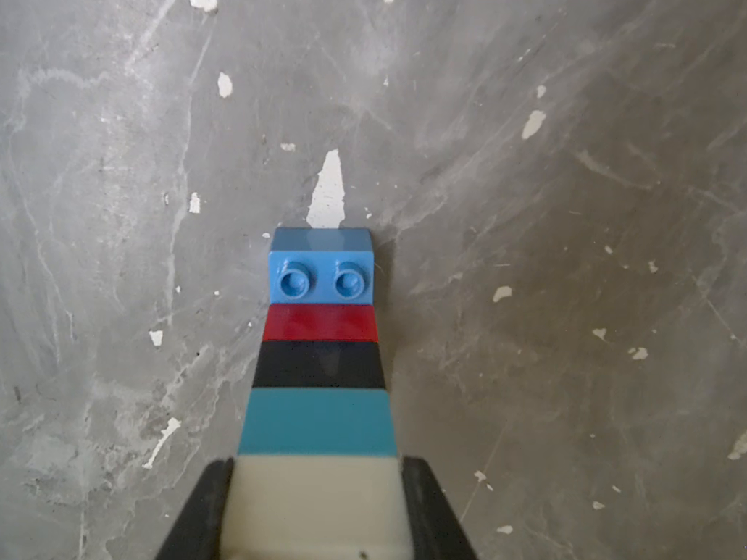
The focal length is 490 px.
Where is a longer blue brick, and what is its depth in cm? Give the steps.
Pixel: (298, 419)
Edge pixels: (244, 420), (391, 422)
Span in the image = √((391 − 244)² + (422 − 420)²) = 147 px
Physical span ≈ 2.9 cm
Depth = focal length × physical span / span in the image = 490 × 2.9 / 147 = 9.7 cm
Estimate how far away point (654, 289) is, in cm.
16.3
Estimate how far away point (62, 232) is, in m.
0.162
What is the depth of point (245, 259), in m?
0.163
